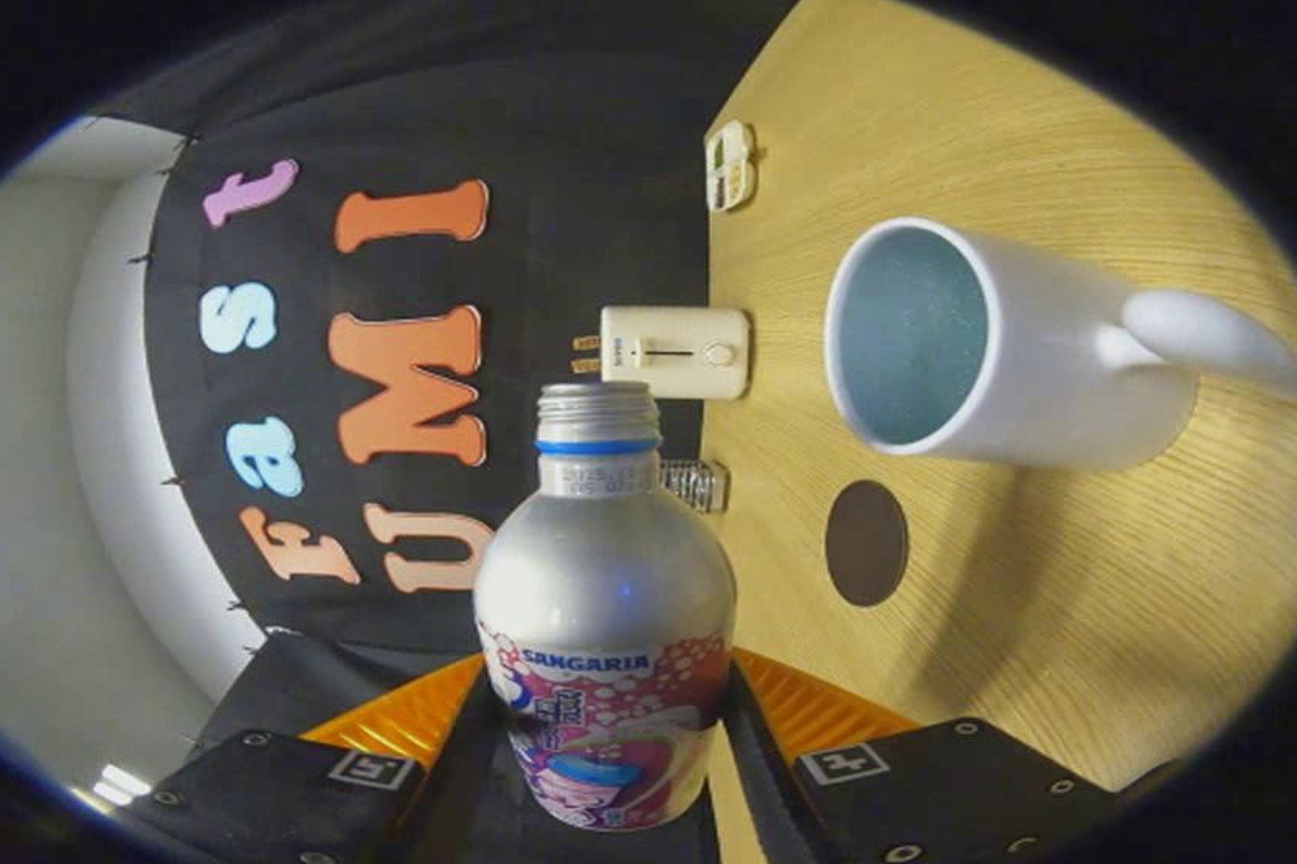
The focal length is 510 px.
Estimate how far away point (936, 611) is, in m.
0.16
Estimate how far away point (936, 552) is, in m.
0.16
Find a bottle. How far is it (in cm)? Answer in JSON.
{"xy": [604, 594], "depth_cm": 9.6}
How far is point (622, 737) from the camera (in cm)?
10.1
